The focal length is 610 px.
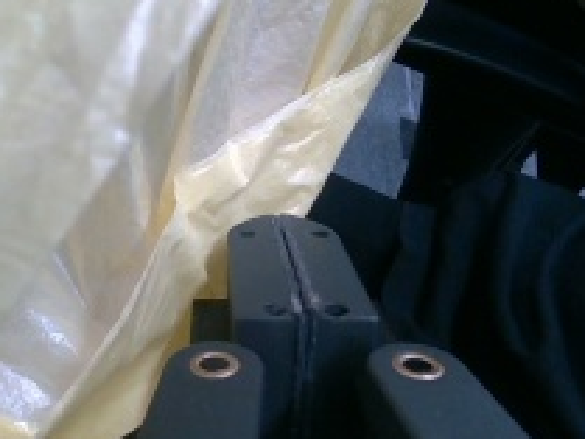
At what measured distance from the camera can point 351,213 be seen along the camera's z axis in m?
0.427

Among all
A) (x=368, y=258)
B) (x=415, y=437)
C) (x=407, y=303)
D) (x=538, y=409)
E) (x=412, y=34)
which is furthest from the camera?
(x=412, y=34)

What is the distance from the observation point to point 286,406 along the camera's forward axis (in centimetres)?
8.2

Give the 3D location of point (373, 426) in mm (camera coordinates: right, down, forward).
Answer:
(9, 24, 70)

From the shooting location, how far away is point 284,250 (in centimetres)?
10.3

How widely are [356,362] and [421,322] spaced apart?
0.272 m

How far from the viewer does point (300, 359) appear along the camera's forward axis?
81 millimetres

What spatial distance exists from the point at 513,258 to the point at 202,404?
332mm

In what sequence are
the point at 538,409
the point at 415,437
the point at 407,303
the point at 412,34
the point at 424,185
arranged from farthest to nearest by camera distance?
the point at 424,185 > the point at 412,34 > the point at 407,303 > the point at 538,409 > the point at 415,437

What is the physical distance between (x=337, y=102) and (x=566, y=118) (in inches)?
16.32

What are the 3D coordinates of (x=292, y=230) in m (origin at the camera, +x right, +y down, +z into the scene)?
(0.000, 0.002, 0.115)

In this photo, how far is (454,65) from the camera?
1.533 feet

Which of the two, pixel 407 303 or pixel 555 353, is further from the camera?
pixel 407 303

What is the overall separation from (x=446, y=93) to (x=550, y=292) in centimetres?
22.0

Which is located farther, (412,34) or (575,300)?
(412,34)

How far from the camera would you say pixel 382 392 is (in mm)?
68

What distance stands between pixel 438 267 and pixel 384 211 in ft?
0.240

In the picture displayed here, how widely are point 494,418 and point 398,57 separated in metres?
0.432

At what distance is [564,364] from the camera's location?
1.014ft

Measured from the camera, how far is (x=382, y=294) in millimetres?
355

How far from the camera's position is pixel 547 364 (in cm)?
31.0

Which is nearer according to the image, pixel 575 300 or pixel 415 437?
pixel 415 437

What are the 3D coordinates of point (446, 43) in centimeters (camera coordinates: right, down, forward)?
(11.2, -13.0, 46.5)
